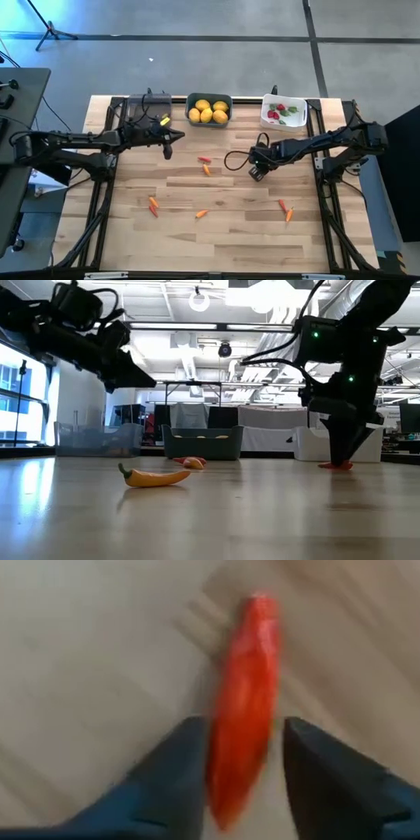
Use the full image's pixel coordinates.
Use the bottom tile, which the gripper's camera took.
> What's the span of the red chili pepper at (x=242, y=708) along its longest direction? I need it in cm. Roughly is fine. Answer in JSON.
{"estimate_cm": 6}
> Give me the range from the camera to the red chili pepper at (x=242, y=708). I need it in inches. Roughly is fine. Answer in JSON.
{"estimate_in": 4}
